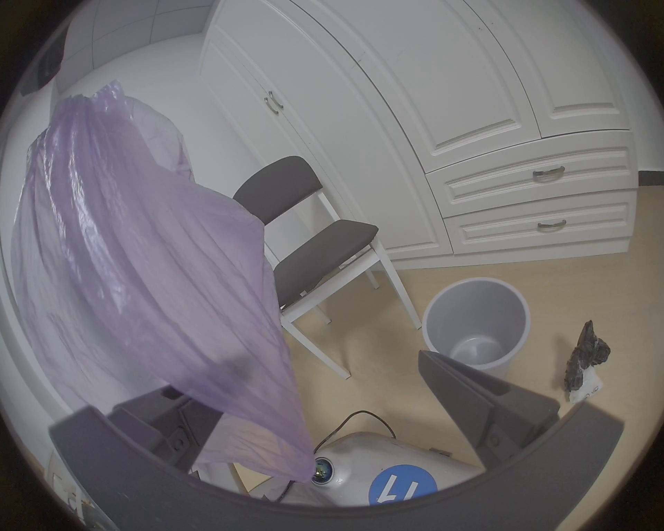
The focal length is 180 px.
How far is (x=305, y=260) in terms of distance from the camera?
0.556 m

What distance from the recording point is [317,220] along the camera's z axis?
3.461 feet

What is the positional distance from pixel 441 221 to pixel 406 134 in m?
0.349

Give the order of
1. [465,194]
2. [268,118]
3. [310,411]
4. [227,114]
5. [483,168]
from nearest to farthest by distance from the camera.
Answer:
[483,168] → [465,194] → [310,411] → [268,118] → [227,114]

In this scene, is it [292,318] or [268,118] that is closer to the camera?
[292,318]

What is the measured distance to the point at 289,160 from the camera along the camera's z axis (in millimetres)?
674

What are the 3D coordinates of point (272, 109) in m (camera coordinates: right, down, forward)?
(-0.279, -0.725, 0.643)

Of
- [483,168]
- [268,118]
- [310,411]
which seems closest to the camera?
[483,168]

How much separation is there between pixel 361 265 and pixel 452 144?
47.6cm

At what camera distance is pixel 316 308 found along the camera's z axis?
3.192 ft

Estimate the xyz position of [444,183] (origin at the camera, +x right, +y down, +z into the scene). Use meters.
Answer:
(0.384, -0.282, 0.516)

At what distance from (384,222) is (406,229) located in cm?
10.4

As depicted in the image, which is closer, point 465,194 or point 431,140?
point 431,140

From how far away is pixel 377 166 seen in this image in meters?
0.621

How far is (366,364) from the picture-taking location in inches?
24.76

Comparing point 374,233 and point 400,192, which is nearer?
point 374,233

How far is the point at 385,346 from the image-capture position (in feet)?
2.123

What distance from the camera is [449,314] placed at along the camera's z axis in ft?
1.363

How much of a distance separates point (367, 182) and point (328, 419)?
3.042ft

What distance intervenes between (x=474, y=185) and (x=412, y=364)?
24.61 inches

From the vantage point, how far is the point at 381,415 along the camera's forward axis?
0.442m

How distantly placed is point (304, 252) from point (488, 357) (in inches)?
27.55

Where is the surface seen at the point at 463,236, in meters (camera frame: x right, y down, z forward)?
(0.517, -0.114, 0.605)
